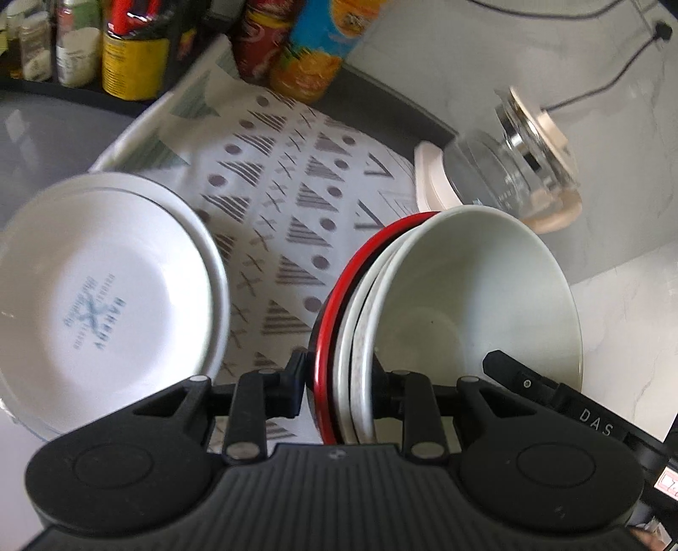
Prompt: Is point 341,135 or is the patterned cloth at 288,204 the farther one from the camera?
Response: Probably point 341,135.

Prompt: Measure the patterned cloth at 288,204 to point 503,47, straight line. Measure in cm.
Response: My estimate is 38.1cm.

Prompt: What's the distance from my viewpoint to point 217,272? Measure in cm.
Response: The camera is 20.9cm from point 217,272.

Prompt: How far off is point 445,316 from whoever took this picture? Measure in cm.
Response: About 19.0cm.

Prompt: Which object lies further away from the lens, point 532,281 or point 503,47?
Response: Point 503,47.

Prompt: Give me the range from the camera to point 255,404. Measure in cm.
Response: It's roughly 7.8cm from the lens.

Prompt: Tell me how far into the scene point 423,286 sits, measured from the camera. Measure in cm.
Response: I'd estimate 17.8cm.

